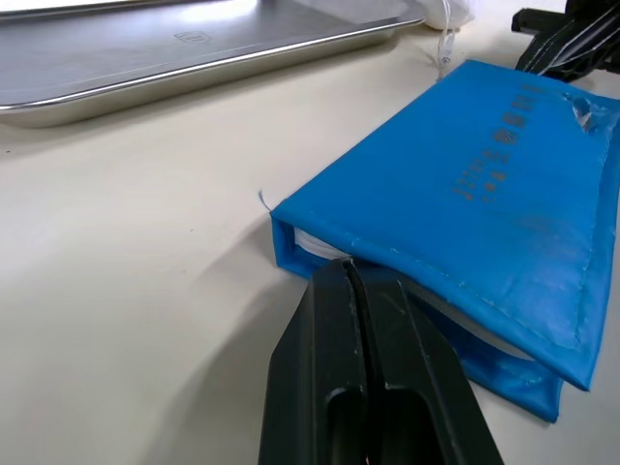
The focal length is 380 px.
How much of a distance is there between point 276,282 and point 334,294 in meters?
0.037

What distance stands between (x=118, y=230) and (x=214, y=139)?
0.061 m

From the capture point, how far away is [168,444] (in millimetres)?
79

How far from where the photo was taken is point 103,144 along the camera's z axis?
0.156m

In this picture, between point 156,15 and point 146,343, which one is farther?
point 156,15

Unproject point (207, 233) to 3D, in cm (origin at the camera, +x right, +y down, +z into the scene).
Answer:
(-3.4, 0.1, 12.3)

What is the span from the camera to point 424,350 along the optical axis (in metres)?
0.063

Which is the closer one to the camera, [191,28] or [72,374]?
[72,374]

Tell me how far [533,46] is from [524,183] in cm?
13.3

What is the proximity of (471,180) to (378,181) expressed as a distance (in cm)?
3.0

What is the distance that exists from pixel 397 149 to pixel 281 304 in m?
0.065

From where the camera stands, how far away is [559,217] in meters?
0.109

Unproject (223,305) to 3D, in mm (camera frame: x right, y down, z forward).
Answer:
(-24, 21, 104)

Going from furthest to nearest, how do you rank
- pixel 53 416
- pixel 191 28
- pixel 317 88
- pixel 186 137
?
pixel 191 28, pixel 317 88, pixel 186 137, pixel 53 416

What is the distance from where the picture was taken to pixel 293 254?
115 millimetres

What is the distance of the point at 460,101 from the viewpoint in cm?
16.4

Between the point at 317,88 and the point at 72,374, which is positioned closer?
the point at 72,374

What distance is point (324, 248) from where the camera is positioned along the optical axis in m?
0.105

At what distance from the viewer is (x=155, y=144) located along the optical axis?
0.519 feet

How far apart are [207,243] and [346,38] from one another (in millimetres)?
165

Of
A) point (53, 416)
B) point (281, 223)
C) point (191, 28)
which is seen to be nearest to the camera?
point (53, 416)

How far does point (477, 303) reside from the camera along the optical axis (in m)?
0.083

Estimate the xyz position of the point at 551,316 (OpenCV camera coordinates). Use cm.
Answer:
(5.4, 1.9, 8.4)
